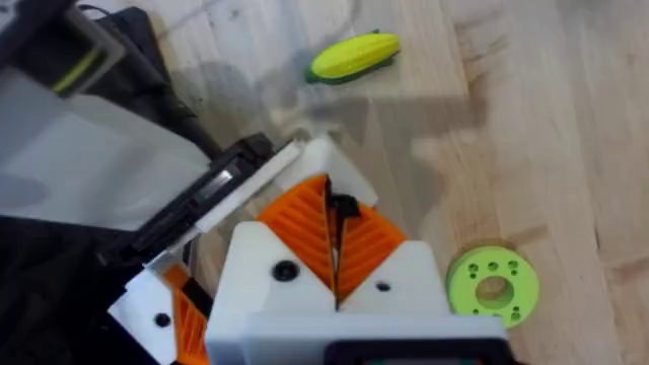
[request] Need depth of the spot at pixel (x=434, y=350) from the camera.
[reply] approximately 9.8 cm
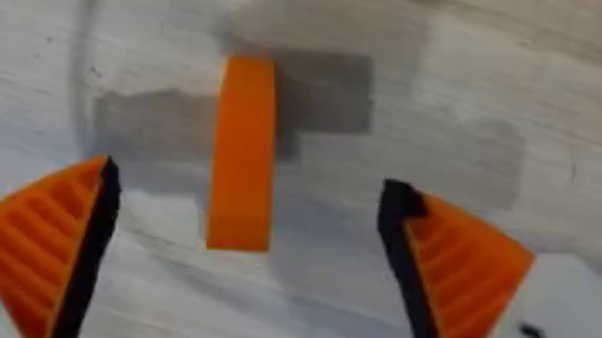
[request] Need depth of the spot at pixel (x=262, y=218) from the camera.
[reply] approximately 18.8 cm
